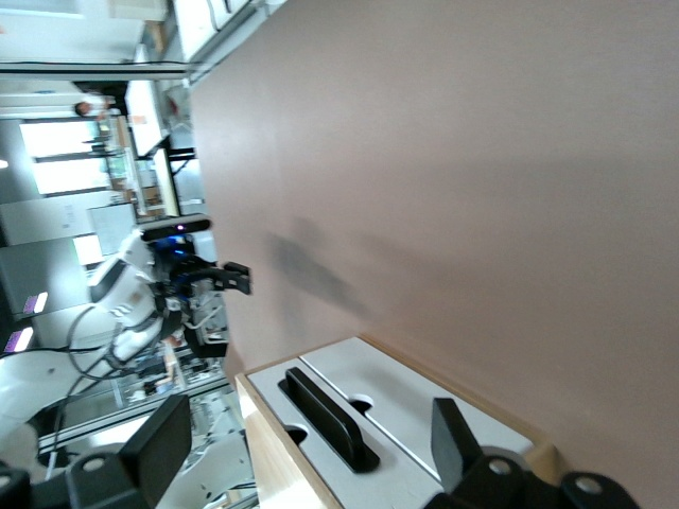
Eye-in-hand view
Q1. Report the depth value at point (563,62). Tell me briefly.
A1. Around 295 millimeters.

Q2. Report the depth value at point (493,290). Tell me briefly.
A2. Around 400 millimeters.

Q3. Report the depth value at point (111,455). Tell me briefly.
A3. Around 111 millimeters.

Q4. Report the depth value at point (22,75). Tell me briefly.
A4. Around 1139 millimeters.

Q5. Report the depth value at point (415,223). Tell me briefly.
A5. Around 483 millimeters.

